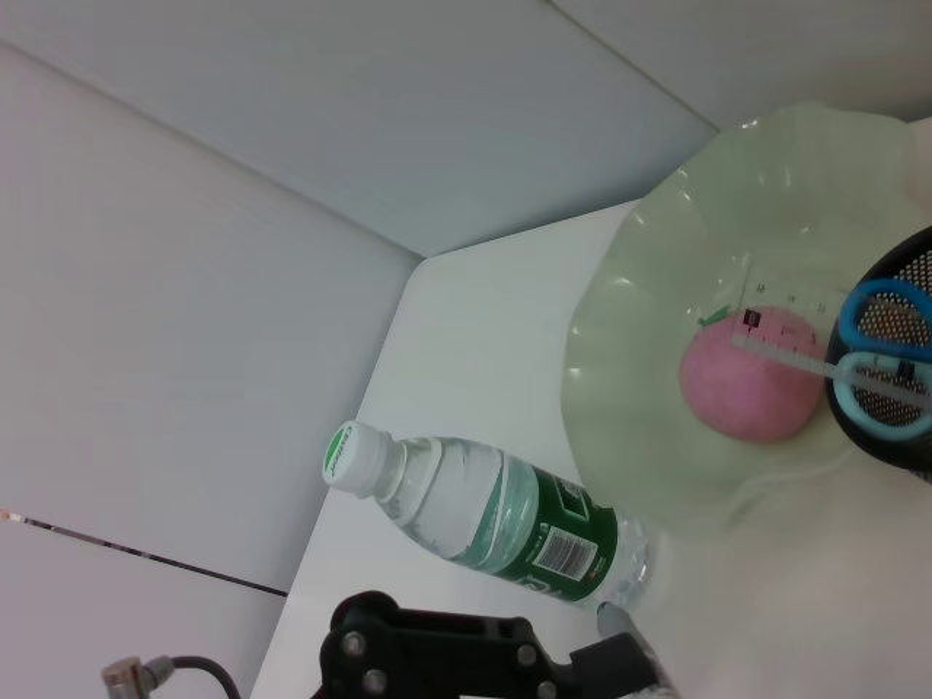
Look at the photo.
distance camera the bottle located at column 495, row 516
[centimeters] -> Approximately 41.6 cm
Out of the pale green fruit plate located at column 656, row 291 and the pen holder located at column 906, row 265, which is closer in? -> The pen holder
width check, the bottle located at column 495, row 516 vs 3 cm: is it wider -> Yep
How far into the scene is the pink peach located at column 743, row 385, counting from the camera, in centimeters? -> Approximately 39.0 cm
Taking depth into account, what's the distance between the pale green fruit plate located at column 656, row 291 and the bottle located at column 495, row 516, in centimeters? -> Approximately 16.7 cm
